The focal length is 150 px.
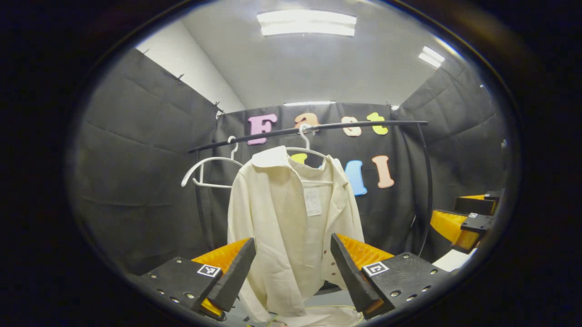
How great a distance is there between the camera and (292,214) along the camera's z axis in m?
0.346

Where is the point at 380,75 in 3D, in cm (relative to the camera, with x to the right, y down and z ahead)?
(154.9, -175.9, 169.0)

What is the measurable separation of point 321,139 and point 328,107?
41.8 centimetres

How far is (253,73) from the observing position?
2026mm

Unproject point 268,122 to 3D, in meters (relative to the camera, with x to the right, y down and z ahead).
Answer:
(-0.213, -0.465, 1.325)

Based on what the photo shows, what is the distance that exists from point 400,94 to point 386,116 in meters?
1.827

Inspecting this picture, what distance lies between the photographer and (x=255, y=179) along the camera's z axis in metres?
0.311

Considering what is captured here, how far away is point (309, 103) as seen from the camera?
135.6 cm

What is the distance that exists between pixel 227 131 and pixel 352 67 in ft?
7.471

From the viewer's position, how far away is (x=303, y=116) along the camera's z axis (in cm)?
130.5

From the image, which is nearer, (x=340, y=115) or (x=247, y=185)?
(x=247, y=185)

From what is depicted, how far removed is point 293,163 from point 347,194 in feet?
0.688

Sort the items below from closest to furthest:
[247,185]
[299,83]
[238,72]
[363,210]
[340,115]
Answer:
[247,185], [363,210], [340,115], [238,72], [299,83]

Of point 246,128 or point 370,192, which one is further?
point 246,128

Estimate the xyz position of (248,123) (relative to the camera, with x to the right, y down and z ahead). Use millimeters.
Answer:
(-433, -482, 1374)

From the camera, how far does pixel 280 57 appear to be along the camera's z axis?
67.84 inches

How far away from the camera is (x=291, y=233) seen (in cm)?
35.2

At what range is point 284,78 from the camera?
2221 mm

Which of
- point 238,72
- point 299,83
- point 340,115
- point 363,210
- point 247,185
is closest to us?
point 247,185

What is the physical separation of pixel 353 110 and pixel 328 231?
1.248 meters

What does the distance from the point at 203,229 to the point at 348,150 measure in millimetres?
1125

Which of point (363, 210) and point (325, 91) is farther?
point (325, 91)

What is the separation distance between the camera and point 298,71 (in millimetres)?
2061
